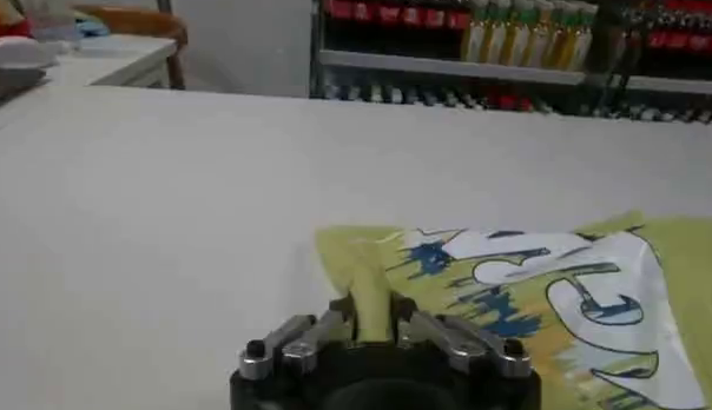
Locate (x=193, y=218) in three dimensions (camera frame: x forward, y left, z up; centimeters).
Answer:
(29.6, 12.5, -1.0)

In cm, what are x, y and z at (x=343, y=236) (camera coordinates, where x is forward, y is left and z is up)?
(28.7, 0.9, -2.3)

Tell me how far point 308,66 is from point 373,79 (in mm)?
441

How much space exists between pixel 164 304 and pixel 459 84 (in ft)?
4.87

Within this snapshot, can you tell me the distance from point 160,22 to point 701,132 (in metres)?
1.56

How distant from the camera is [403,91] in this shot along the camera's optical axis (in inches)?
56.69

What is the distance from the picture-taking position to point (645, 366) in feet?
0.70

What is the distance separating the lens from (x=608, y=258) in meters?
0.28

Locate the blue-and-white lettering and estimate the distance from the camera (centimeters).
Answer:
(560,298), 25.0 centimeters

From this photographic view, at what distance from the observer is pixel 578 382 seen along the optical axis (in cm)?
20.3

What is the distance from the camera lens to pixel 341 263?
26.1 cm

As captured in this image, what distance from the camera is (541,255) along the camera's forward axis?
0.28 meters

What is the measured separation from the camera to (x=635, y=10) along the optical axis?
114.2 centimetres

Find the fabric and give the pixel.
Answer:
(371, 298)

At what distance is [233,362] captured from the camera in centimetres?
19.4

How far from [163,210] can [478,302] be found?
241 mm

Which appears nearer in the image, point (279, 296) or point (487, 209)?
point (279, 296)

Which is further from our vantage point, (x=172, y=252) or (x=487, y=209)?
(x=487, y=209)

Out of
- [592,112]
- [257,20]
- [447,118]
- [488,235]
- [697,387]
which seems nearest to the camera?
[697,387]
